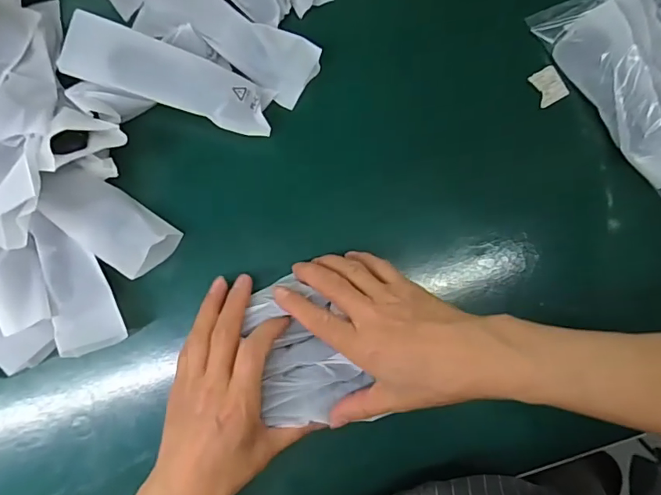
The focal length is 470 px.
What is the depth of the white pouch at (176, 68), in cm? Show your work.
Edges: (59, 55), (270, 127)
Actual size ≈ 17.2 cm
Size in the image = √((270 − 59)² + (127 − 55)²) = 223 px
Distance from the camera = focal length × actual size ÷ size in the image = 470 × 17.2 ÷ 223 = 36.3 cm
